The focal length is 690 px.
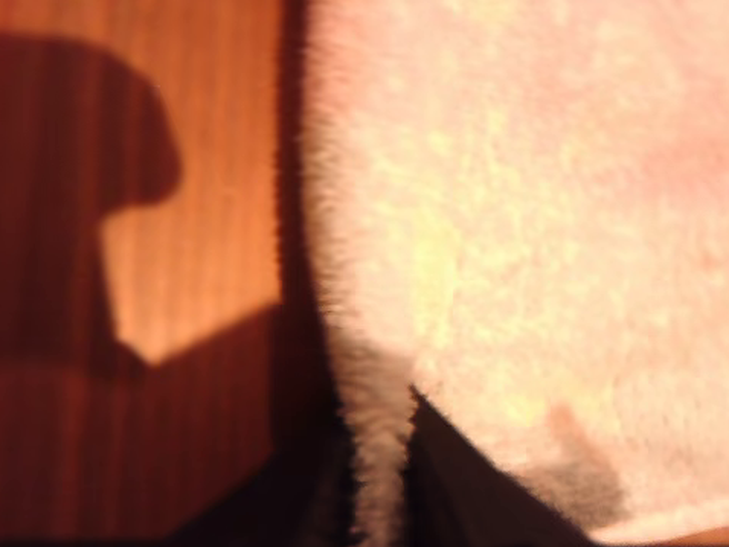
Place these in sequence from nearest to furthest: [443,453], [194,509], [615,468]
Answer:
1. [443,453]
2. [194,509]
3. [615,468]

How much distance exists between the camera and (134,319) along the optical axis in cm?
11.8

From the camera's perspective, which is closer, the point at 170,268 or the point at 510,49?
the point at 170,268

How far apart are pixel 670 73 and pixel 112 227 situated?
13.6 centimetres

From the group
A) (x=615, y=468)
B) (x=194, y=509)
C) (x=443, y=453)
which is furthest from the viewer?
(x=615, y=468)

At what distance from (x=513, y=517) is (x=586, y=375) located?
74mm

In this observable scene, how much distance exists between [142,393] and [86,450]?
0.040ft

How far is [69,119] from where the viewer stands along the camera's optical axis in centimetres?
11.4

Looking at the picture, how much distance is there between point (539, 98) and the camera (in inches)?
6.08

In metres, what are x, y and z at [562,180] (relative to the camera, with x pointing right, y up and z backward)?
(0.044, 0.021, -0.155)

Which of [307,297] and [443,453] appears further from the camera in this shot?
[307,297]

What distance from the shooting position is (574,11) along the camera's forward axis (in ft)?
0.526

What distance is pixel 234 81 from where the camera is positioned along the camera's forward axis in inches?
4.98

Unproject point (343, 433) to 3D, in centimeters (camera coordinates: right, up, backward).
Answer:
(-0.3, -2.5, -10.9)

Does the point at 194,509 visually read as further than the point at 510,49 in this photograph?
No

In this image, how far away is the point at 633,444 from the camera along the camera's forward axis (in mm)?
155

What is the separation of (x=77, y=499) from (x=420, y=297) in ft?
0.226

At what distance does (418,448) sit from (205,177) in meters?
0.060

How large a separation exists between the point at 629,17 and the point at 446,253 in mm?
80

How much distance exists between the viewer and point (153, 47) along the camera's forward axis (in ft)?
0.394

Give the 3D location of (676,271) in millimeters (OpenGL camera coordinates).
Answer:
(74, 0, -166)

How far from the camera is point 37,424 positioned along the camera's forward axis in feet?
0.366

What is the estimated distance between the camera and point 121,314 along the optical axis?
117 millimetres
